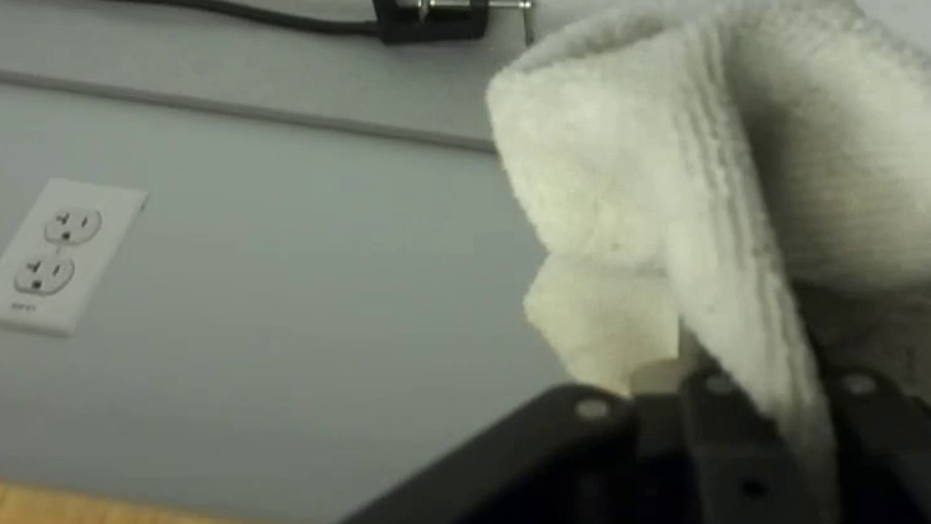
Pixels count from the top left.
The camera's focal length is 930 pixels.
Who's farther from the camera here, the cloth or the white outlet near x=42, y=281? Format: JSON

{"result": "white outlet"}

